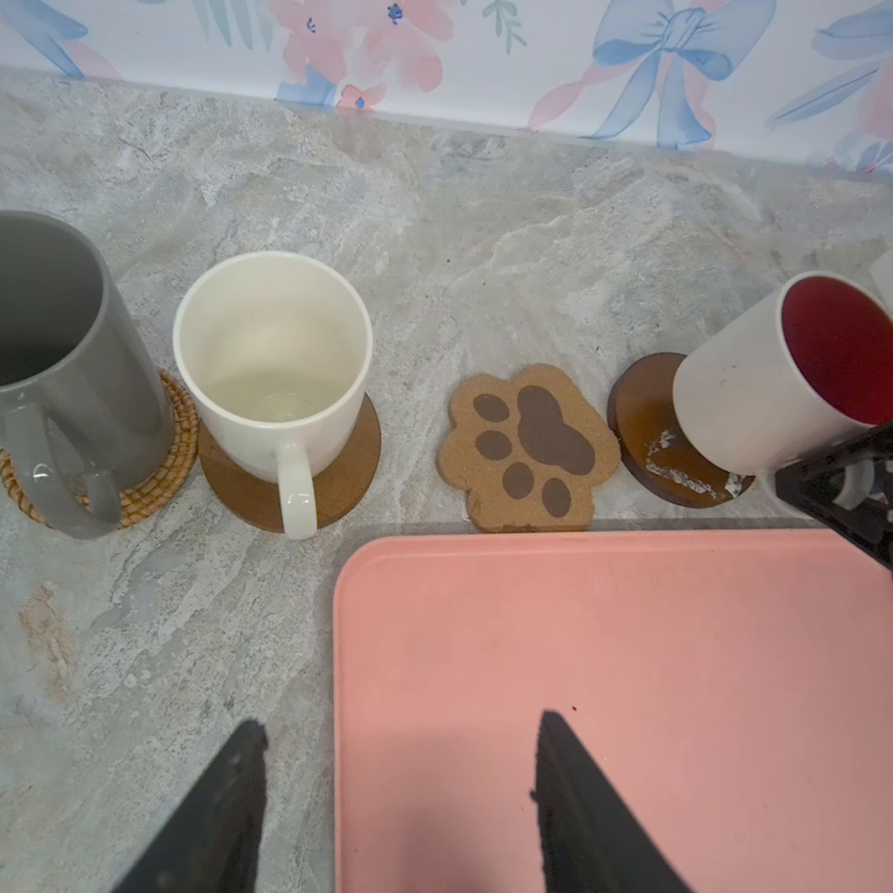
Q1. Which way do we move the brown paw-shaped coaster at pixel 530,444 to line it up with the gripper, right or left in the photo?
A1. Left.

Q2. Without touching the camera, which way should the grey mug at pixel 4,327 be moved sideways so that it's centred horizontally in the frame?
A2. Right.

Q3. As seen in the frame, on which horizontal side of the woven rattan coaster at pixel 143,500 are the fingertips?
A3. Right.

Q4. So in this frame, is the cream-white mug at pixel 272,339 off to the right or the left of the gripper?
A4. Left.

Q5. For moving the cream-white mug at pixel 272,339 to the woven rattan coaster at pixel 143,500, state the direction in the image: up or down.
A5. Down.

